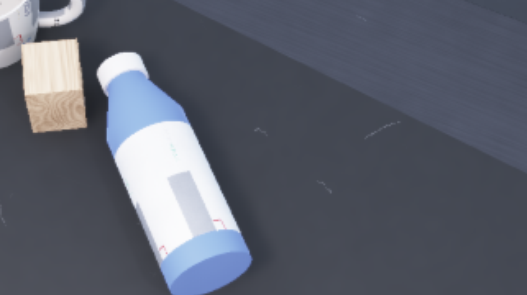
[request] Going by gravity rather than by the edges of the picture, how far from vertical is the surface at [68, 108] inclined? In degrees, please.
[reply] 0
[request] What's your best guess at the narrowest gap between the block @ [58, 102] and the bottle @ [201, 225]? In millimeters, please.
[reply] 10
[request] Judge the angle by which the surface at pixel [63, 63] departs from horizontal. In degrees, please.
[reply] 0
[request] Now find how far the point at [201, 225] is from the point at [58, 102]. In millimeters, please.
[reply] 129
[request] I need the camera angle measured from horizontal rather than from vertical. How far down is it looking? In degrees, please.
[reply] 59
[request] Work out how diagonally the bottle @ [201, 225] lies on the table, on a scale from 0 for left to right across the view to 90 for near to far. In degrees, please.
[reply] 66
